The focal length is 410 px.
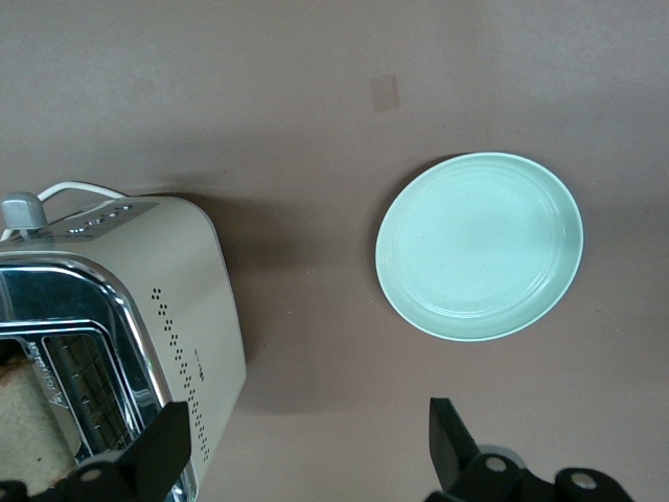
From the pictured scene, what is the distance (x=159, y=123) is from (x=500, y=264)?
367 mm

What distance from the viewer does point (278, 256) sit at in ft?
1.425

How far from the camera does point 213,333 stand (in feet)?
1.227

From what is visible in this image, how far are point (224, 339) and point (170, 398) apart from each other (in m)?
0.107

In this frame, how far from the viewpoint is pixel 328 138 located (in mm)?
385

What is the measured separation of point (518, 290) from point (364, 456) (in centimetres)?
30.1

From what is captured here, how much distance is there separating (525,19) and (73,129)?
0.429m

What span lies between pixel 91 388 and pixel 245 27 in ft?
1.067

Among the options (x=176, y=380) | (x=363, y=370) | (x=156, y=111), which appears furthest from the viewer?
(x=363, y=370)

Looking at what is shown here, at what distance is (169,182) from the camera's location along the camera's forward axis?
0.410m

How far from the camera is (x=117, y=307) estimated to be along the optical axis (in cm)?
25.9

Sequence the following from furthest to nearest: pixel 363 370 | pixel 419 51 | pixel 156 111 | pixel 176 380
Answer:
pixel 363 370
pixel 156 111
pixel 419 51
pixel 176 380

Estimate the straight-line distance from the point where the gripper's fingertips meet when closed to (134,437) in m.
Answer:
0.205

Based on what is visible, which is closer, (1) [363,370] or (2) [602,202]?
(2) [602,202]

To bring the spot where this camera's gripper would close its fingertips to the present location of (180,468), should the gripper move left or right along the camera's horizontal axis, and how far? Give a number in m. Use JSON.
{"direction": "left", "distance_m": 0.045}

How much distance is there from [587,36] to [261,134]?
11.71 inches

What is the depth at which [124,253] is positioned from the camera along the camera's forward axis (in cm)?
28.1

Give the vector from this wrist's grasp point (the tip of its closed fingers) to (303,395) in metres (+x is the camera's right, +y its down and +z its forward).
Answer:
(-0.032, 0.113, 0.340)

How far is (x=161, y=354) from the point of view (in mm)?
288

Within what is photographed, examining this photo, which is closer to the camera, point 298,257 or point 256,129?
point 256,129

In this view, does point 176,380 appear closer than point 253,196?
Yes

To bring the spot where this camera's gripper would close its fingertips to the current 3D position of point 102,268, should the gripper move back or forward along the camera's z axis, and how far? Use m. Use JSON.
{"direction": "forward", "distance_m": 0.095}

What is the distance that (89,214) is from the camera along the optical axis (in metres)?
0.337

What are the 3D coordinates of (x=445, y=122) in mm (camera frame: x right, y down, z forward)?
(100, -123, 374)

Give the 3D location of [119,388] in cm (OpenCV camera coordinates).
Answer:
(-15.2, 9.3, 28.0)

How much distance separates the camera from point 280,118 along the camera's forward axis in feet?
1.250

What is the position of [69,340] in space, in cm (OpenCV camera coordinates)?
(-19.5, 6.2, 29.2)
